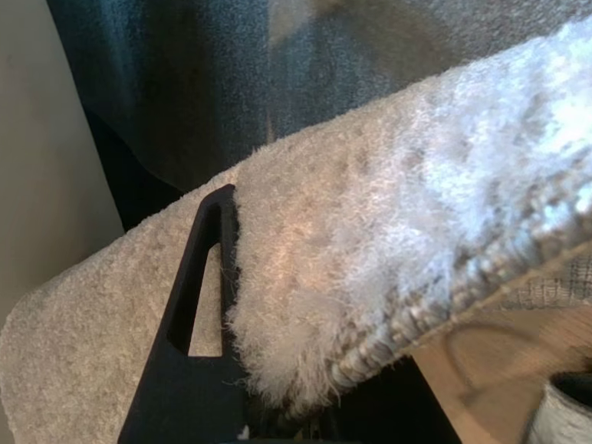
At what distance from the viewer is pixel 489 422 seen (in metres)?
0.381

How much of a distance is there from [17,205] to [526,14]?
9.53 inches

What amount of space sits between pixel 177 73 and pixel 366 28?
8.07 inches

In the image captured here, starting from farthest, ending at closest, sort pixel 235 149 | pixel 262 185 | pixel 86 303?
pixel 235 149 > pixel 86 303 > pixel 262 185

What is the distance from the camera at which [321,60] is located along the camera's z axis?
0.295m

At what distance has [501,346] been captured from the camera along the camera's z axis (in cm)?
33.1

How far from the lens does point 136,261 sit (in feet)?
0.557

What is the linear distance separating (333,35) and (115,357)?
20.5cm

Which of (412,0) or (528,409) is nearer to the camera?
(412,0)

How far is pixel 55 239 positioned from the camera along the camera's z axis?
256mm

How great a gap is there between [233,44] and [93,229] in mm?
162

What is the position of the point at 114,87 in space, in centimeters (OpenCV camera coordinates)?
(-19.3, -14.3, 50.4)

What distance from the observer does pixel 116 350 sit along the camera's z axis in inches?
6.60

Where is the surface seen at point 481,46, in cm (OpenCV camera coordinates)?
(8.2, -7.8, 23.4)

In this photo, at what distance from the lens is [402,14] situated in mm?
245

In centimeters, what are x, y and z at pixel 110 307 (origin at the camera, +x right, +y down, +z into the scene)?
(-6.7, 3.1, 17.2)

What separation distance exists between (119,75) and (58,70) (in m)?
0.287

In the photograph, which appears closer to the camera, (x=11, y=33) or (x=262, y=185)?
(x=262, y=185)

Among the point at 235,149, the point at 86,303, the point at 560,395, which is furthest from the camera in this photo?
the point at 235,149

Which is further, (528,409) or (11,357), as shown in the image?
(528,409)

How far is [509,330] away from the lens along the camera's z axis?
0.319m

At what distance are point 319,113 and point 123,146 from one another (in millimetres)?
328

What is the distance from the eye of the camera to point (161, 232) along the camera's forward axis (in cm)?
16.8
